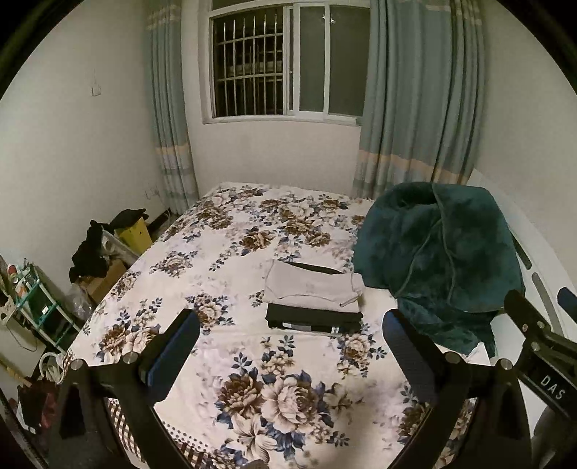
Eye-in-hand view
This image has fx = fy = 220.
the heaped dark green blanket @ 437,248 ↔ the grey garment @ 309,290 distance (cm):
62.3
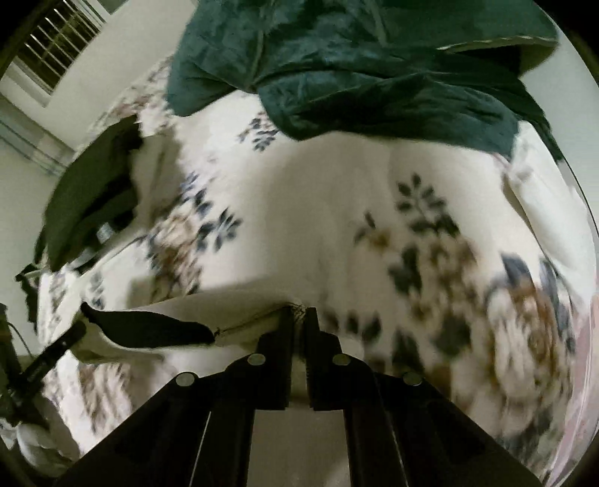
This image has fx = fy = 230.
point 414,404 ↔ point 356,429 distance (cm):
2.2
